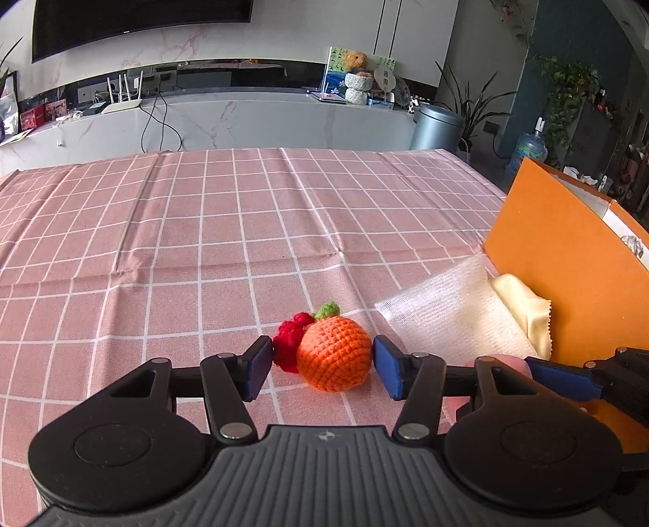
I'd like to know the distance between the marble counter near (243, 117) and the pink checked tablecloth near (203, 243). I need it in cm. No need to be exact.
122 centimeters
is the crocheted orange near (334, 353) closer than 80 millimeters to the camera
no
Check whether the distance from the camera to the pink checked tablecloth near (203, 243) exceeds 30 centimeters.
no
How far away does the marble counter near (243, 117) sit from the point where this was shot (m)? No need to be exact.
1.22 meters
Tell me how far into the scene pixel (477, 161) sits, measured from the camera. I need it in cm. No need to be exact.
202 centimeters
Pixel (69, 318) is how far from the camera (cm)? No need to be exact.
16 centimeters
